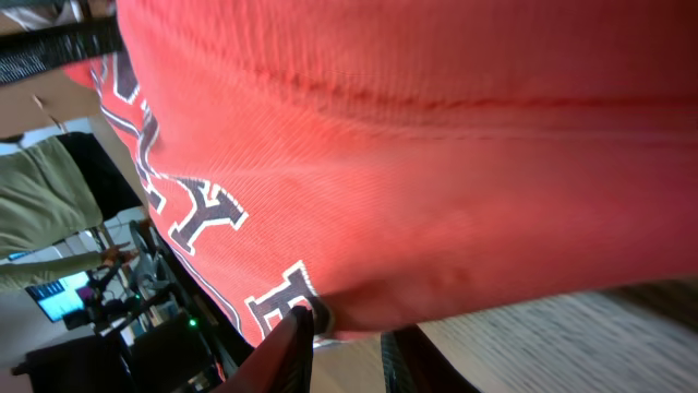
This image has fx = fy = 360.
Which of these two is further from the camera: the spot at pixel (516, 202), the spot at pixel (289, 276)?
the spot at pixel (289, 276)
Which of these two is further from the camera: the spot at pixel (537, 341), the spot at pixel (521, 161)?
the spot at pixel (537, 341)
Estimate the distance from the camera to the spot at pixel (395, 344). I need it in cm.
7.6 cm
How far is the spot at pixel (540, 242) from where the picture was taken in cm?
7.0 cm
how far away is the spot at pixel (419, 190) from the camera in this shot
I need it in cm.
8.4 cm
dist the spot at pixel (521, 161) to the spot at pixel (540, 242) in cm?
1.7 cm
What's the spatial distance between the spot at pixel (516, 202) and the spot at pixel (537, 341) in cm?
5.4 cm
